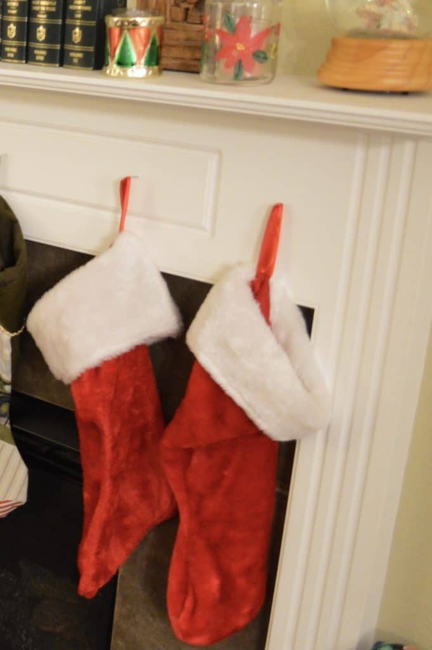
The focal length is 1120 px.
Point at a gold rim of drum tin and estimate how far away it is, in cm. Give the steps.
Location: (134, 21)
Endpoints: (105, 21), (164, 21)
Size in the image = 164 − 105 = 59 px
True size ≈ 7.0 cm
Depth = focal length × true size / size in the image = 1120 × 7.0 / 59 = 132.9 cm
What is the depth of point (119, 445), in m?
1.467
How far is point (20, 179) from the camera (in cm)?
152.1
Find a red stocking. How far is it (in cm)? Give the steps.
Location: (236, 444)
Endpoints: (204, 643), (275, 207)
Size in the image = √((275 − 204)² + (643 − 207)²) = 442 px
True size ≈ 54.4 cm
Depth = focal length × true size / size in the image = 1120 × 54.4 / 442 = 137.8 cm
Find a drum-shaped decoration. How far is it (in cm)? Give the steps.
Location: (133, 44)
Endpoints: (130, 76), (136, 9)
Size in the image = √((136 − 130)² + (76 − 9)²) = 67 px
True size ≈ 8.0 cm
Depth = focal length × true size / size in the image = 1120 × 8.0 / 67 = 133.7 cm
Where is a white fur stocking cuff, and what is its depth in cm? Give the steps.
Location: (262, 357)
Endpoints: (215, 285), (311, 432)
Size in the image = √((311 − 215)² + (432 − 285)²) = 176 px
True size ≈ 20.8 cm
Depth = focal length × true size / size in the image = 1120 × 20.8 / 176 = 132.4 cm
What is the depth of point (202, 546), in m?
1.431
